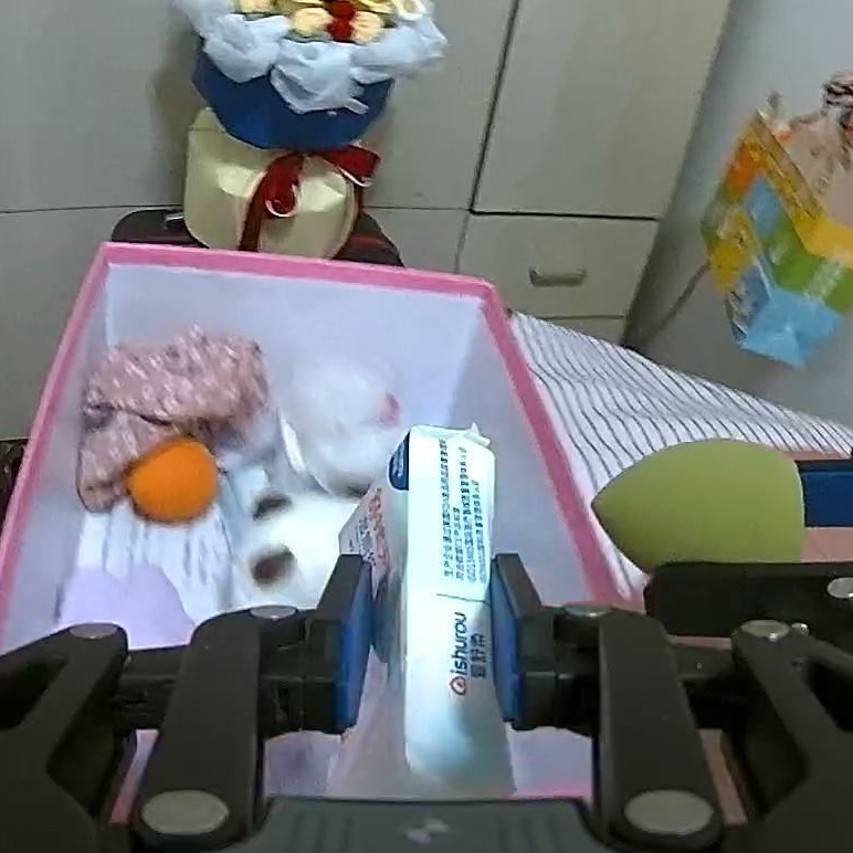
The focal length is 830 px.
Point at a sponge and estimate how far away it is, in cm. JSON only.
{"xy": [701, 502], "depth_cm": 18.4}
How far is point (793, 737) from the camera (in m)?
0.070
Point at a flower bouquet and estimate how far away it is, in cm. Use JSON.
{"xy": [303, 32], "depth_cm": 67.8}
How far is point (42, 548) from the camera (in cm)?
27.1
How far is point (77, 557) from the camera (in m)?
0.352
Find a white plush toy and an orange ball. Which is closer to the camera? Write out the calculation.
White plush toy: pixel (292, 540), depth ≈ 31.1 cm
Orange ball: pixel (170, 480), depth ≈ 36.6 cm
Compare the depths: 31.1 < 36.6
Answer: white plush toy
